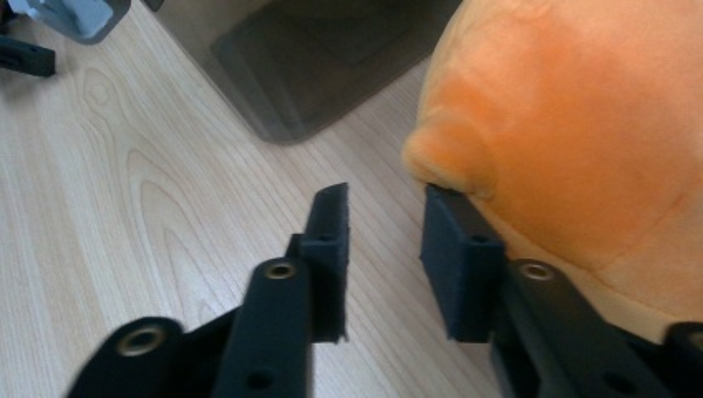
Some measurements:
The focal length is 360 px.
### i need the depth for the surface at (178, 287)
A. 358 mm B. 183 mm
B

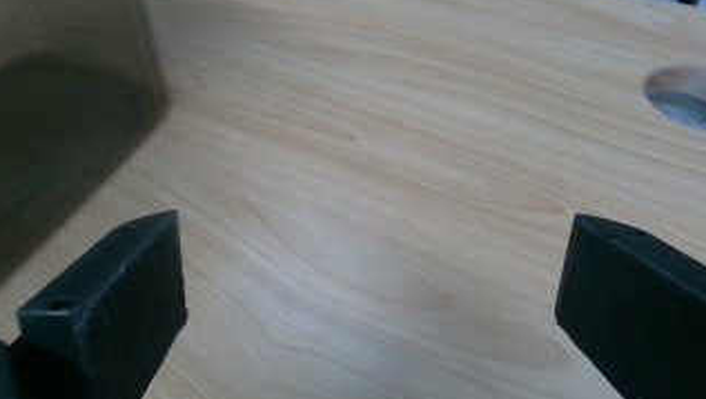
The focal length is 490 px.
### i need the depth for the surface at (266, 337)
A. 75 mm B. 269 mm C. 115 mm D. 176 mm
D

